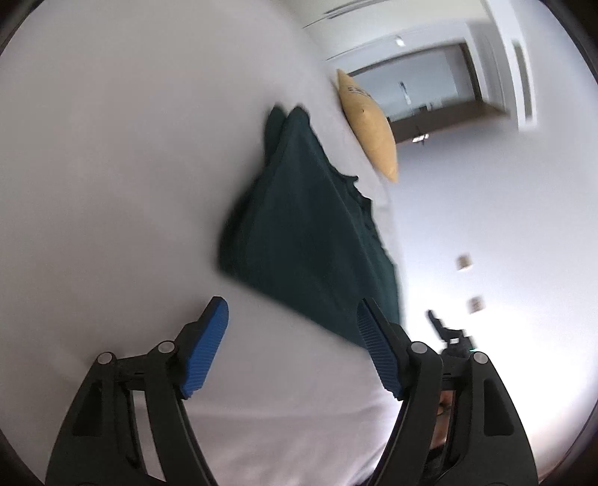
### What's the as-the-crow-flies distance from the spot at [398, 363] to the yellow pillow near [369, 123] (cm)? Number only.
91

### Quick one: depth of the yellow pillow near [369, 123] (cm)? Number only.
78

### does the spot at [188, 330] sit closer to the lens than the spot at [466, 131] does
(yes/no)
Yes

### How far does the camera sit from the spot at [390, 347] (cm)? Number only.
8

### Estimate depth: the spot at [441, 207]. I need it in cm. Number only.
193

